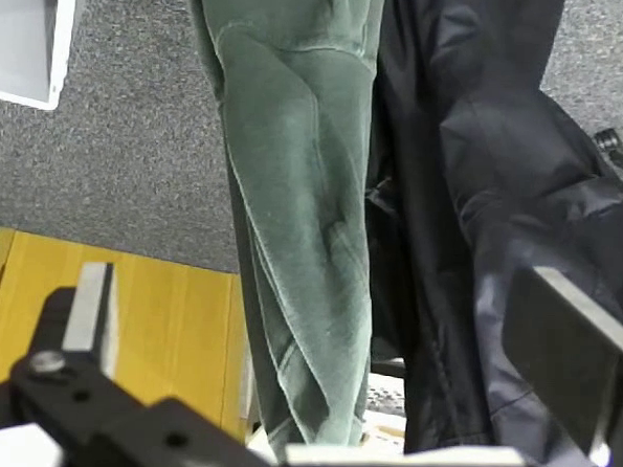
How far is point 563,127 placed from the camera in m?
0.595

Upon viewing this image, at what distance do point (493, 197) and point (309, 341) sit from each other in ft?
0.626

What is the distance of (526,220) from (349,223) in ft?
0.421

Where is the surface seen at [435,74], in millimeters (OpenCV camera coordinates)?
(100, -132, 656)

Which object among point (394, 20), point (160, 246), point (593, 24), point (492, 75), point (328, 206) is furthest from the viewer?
point (160, 246)

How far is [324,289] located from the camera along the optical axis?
44.4 cm

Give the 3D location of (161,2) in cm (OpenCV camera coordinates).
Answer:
(-37.9, -59.0, 189.2)

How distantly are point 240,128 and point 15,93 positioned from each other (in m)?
0.800

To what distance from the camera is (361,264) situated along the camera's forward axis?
0.459 meters

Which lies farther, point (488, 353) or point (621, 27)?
point (621, 27)

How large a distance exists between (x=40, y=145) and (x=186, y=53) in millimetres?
653

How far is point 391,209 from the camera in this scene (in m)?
0.694

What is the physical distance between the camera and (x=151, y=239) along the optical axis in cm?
274.9

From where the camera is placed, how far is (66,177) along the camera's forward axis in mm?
2492

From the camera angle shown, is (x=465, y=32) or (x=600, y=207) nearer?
(x=600, y=207)

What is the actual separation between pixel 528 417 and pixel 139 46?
1732 mm

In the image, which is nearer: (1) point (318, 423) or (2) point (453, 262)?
(1) point (318, 423)

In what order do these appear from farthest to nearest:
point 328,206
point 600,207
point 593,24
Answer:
point 593,24, point 600,207, point 328,206

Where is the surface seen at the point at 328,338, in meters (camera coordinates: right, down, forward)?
(0.008, 0.058, 0.429)

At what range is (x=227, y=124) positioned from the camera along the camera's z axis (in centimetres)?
53.1

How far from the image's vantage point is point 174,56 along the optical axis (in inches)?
80.58

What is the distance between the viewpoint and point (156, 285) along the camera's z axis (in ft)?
8.987

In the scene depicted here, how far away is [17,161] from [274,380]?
217.4cm
